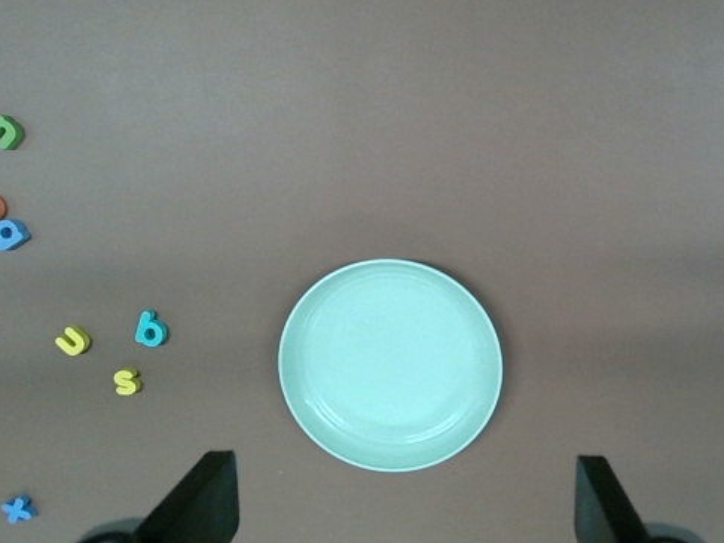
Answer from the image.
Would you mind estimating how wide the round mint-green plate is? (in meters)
0.199 m
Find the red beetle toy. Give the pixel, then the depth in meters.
not in view
